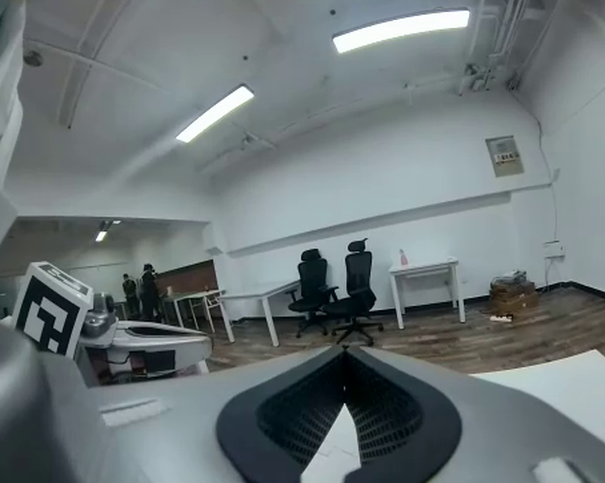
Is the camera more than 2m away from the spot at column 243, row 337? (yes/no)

yes

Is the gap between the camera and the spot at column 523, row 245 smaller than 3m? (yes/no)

yes

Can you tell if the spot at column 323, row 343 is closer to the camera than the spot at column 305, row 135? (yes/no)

yes

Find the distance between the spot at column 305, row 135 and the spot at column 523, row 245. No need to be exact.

3.3m

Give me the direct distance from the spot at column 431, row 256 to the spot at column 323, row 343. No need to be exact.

1.7m

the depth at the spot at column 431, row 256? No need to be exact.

2.1m

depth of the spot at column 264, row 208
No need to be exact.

3.2m

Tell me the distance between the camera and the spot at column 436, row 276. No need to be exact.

2.1m

